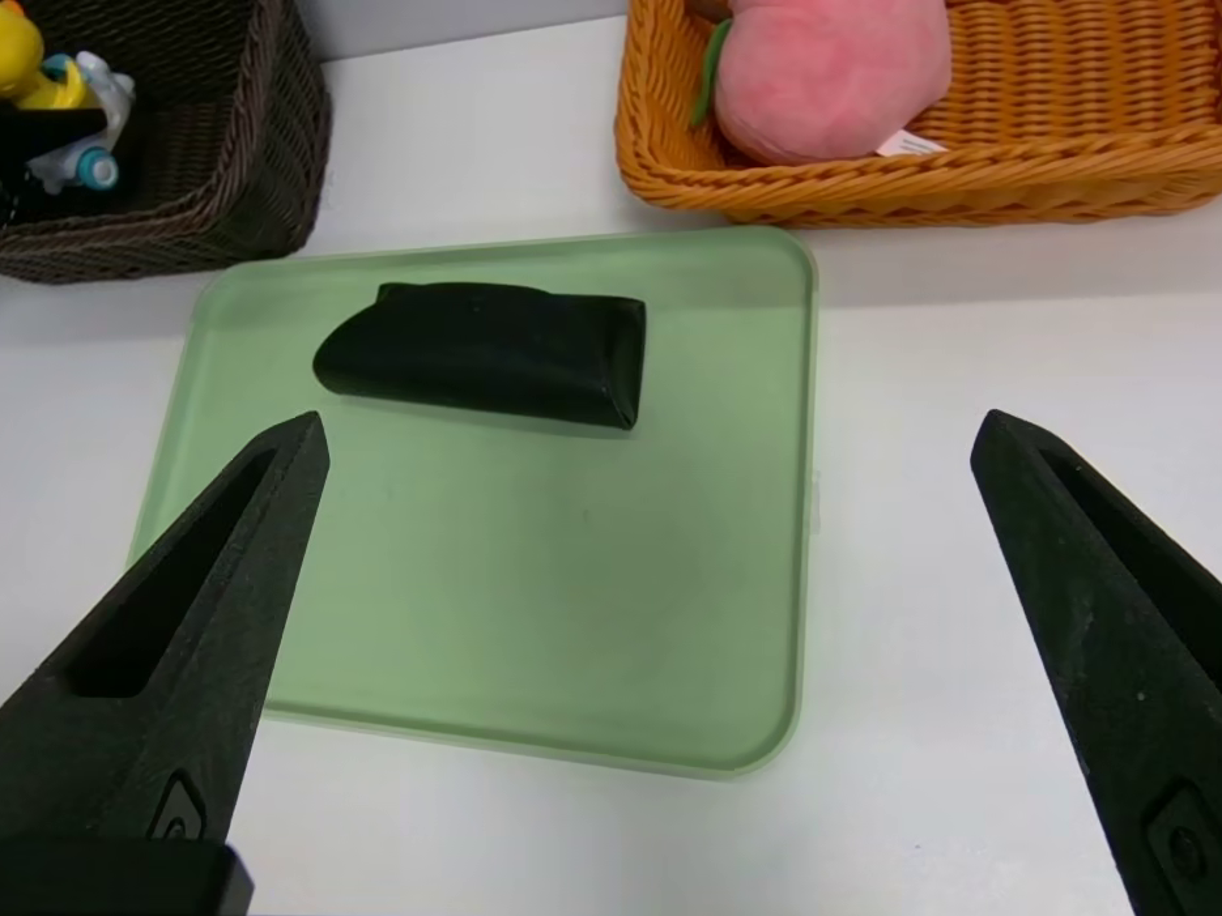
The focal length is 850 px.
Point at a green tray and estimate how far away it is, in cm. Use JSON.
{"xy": [552, 589], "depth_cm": 42.0}
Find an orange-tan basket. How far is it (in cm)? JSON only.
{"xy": [1127, 102], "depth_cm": 39.6}
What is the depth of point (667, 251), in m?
0.458
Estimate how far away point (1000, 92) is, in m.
0.417
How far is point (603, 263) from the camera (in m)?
0.468
